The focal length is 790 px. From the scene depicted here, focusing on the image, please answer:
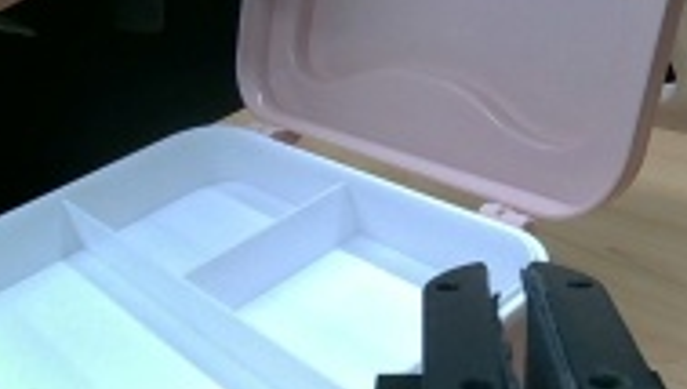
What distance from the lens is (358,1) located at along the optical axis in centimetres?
35.8

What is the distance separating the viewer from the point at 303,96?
39.0cm

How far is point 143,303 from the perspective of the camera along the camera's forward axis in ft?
0.993

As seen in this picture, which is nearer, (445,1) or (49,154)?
(445,1)

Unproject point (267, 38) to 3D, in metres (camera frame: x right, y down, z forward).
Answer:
(-0.036, -0.075, 0.401)

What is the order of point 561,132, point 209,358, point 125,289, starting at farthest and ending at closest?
point 125,289
point 561,132
point 209,358

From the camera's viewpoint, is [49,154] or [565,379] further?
[49,154]

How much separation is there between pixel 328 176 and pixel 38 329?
0.124 metres

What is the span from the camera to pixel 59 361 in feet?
0.946

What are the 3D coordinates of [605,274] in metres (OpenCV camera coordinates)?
(0.146, 0.044, 0.426)

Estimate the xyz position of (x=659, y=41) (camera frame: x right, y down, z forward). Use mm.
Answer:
(104, -51, 256)

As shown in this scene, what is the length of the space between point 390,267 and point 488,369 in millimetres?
210

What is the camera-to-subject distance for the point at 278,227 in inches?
11.50

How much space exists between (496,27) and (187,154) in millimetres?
153

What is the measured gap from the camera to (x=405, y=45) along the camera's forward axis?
0.340 m

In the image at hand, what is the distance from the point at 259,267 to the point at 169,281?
3.2cm

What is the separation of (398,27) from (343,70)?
38 mm

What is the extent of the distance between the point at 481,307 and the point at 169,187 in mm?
292

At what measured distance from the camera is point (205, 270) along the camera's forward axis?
0.277m

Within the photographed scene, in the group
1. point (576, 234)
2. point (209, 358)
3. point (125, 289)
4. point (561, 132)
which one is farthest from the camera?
point (576, 234)

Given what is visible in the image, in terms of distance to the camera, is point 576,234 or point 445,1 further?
point 576,234

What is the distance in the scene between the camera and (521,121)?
0.979ft

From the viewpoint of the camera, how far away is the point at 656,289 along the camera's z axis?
0.403 metres
